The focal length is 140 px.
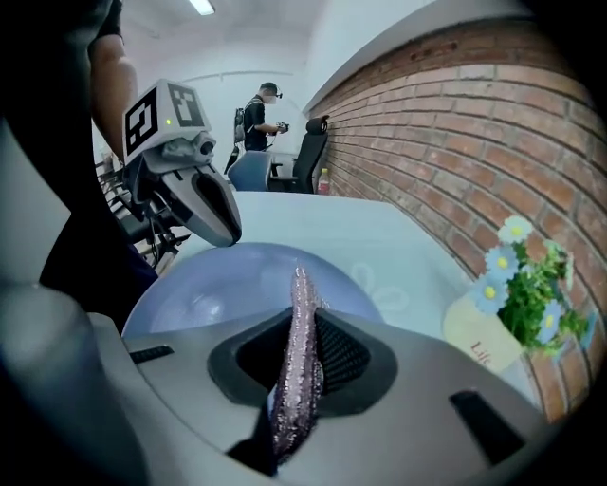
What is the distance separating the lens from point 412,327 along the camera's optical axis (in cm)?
14.2

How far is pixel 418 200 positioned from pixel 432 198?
5.3 cm

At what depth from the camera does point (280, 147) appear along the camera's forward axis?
2.321 m

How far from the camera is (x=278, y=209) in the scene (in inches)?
13.59

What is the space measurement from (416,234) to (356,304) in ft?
1.089

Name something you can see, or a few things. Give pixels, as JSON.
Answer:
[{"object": "scrubber", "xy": [297, 379]}]

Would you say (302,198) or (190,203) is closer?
(190,203)

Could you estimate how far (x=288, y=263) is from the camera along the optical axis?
0.600 feet

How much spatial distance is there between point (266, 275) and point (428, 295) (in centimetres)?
25.1

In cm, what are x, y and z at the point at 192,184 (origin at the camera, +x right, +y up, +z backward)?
(-12.1, 5.9, -12.5)

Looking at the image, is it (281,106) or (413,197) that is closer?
(413,197)

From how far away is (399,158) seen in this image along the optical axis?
446 millimetres

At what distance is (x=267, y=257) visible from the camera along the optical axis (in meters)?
0.184

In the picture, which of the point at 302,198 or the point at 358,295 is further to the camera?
the point at 302,198

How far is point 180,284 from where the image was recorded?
126mm

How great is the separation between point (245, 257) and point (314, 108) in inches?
95.53

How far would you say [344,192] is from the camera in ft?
2.996

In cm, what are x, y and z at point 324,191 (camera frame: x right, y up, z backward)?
(12.1, 29.6, -84.8)
